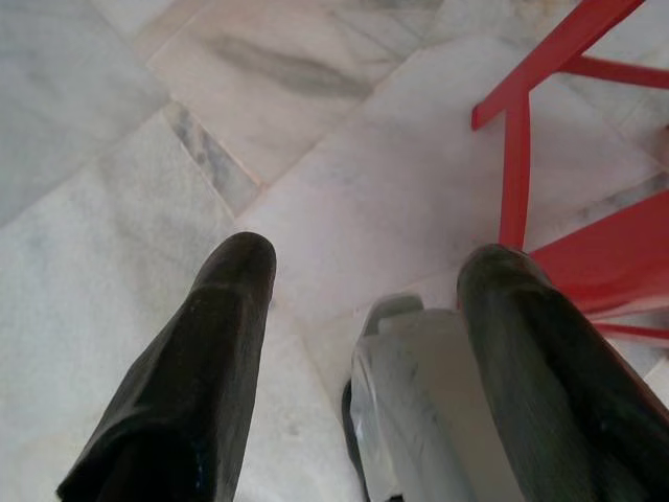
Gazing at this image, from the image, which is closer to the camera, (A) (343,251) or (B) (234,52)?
(A) (343,251)

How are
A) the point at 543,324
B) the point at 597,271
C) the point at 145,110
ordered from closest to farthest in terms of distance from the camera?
the point at 543,324, the point at 597,271, the point at 145,110

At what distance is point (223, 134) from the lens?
2.006 ft

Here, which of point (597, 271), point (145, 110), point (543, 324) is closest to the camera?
point (543, 324)

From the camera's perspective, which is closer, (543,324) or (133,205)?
(543,324)

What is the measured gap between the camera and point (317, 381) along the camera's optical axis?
1.777 feet

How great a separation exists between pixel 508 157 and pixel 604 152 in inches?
8.98

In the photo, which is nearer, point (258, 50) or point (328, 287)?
point (328, 287)

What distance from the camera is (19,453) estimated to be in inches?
20.64

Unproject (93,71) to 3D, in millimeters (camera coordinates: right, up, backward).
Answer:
(-361, 267, -633)

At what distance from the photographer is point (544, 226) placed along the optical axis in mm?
589

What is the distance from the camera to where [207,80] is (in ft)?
2.07

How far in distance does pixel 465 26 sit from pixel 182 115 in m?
0.45

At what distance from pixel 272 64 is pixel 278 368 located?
0.44 meters

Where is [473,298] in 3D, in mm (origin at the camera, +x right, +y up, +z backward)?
(30, -11, -92)

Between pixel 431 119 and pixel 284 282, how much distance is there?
12.52 inches

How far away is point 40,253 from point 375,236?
1.496 ft

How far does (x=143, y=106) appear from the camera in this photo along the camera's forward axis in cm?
62.0

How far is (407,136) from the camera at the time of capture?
615mm

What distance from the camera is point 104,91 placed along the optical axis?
62.5 centimetres

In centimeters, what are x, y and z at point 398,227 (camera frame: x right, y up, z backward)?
(8.7, 3.1, -58.6)

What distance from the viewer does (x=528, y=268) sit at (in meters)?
0.09

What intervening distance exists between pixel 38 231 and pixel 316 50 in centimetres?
47.4
